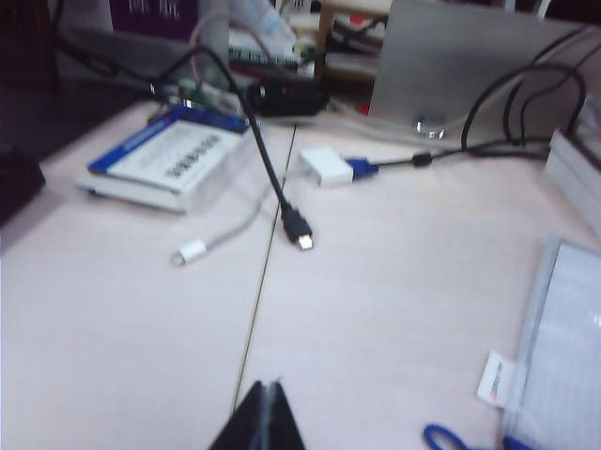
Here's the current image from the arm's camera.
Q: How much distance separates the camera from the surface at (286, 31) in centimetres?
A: 64.2 cm.
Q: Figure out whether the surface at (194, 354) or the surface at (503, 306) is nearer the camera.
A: The surface at (194, 354).
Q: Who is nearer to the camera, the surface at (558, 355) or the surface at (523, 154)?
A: The surface at (558, 355).
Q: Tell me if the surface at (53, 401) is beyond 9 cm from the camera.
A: Yes.
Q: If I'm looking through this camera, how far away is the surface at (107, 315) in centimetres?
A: 27.2 cm.
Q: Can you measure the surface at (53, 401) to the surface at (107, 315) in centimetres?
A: 6.1 cm.
